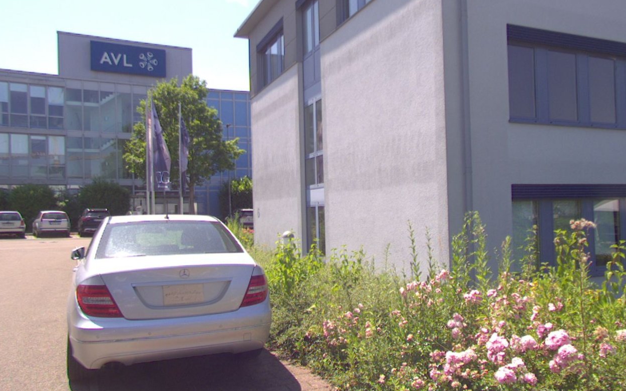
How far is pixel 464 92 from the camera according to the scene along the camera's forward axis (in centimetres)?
947

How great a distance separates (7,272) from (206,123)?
22523 millimetres

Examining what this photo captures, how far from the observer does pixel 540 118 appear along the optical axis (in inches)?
416

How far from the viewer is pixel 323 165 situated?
1456 cm

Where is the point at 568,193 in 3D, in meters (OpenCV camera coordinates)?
(5.44, -0.04, 10.62)

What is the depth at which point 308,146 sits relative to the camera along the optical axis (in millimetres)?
16594

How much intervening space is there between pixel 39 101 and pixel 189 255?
1527 inches

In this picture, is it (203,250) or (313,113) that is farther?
(313,113)

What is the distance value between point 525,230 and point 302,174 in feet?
25.5

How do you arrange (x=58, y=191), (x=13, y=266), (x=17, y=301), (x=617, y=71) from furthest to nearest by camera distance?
(x=58, y=191), (x=13, y=266), (x=617, y=71), (x=17, y=301)

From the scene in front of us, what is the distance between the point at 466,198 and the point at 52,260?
44.4 ft

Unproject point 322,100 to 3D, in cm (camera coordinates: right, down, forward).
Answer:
(30, -270, 1467)

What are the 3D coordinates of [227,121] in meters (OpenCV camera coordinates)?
(-7.45, -6.21, 43.52)

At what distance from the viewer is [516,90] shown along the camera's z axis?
1049cm

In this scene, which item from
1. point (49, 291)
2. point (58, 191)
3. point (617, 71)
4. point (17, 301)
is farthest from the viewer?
point (58, 191)

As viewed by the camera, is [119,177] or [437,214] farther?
[119,177]

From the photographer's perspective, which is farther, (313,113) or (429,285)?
(313,113)

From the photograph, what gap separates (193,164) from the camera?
33336 millimetres

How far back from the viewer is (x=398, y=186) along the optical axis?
11.0 m

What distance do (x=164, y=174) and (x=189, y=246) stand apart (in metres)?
17.0

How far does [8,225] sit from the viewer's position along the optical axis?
26815mm

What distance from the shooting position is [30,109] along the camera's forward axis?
3679cm

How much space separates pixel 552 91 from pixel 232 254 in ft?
30.3
